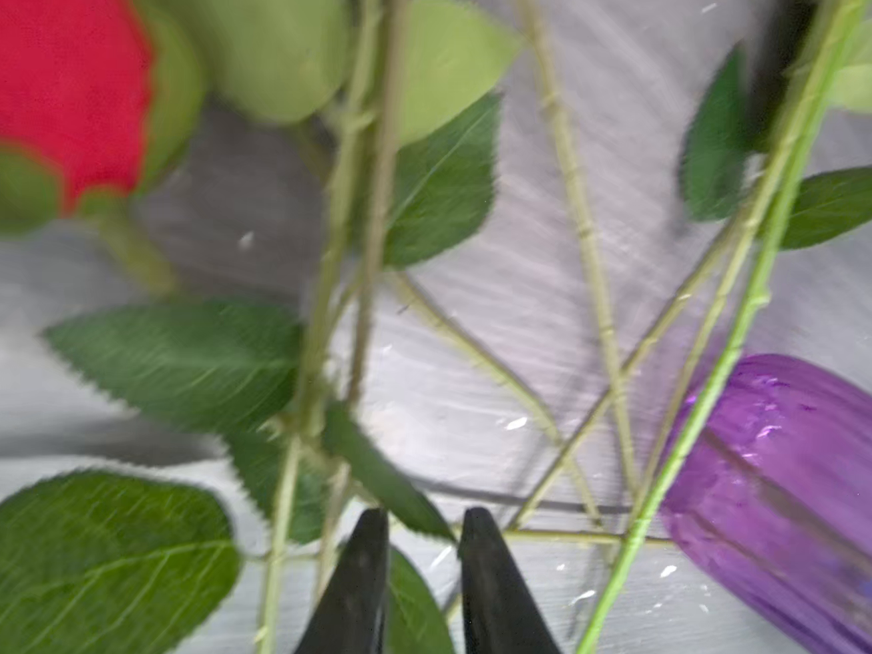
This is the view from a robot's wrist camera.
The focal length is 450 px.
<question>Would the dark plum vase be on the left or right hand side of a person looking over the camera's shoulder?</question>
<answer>Right.</answer>
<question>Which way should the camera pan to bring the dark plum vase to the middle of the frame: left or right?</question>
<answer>Right.</answer>
